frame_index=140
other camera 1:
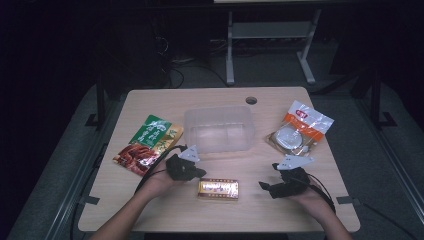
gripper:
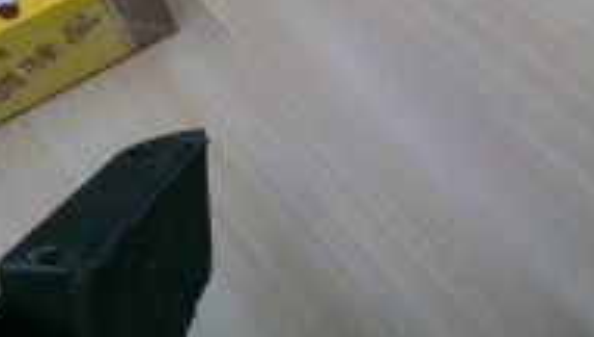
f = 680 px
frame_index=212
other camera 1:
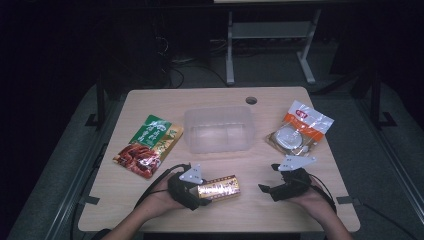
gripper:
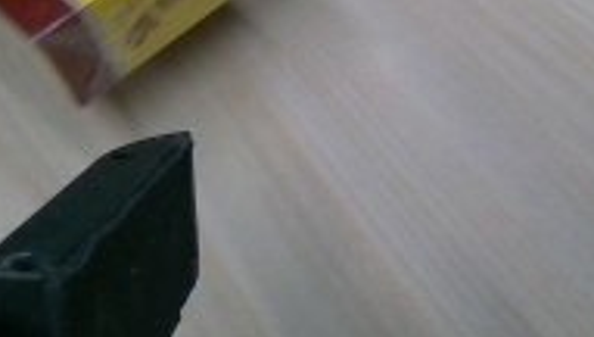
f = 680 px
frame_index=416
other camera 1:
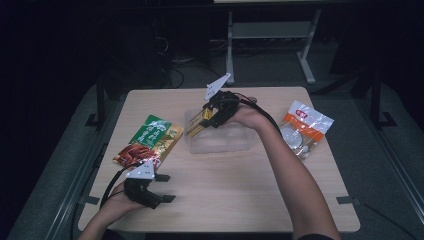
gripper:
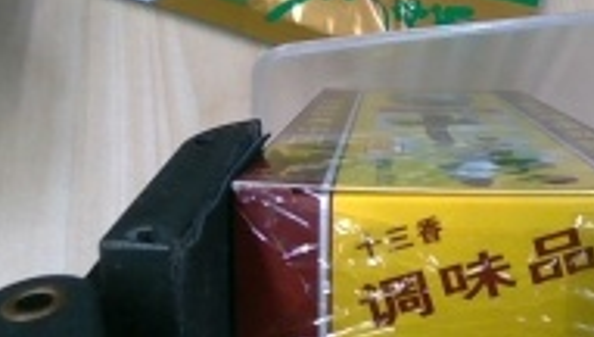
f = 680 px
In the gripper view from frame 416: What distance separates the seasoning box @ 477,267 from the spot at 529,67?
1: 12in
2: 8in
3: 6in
3
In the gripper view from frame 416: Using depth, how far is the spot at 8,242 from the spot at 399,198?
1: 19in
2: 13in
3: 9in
3
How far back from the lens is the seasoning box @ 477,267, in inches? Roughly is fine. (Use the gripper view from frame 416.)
3in.
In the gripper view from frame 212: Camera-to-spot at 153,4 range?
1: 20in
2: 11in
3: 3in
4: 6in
4
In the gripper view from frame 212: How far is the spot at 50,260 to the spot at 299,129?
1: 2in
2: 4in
2
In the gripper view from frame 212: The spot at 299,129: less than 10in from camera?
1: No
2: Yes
2
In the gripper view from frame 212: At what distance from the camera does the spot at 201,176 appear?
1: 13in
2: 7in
2
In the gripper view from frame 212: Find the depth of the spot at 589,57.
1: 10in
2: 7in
2
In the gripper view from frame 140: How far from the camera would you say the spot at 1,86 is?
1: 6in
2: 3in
1
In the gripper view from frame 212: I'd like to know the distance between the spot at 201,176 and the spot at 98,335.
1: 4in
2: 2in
1
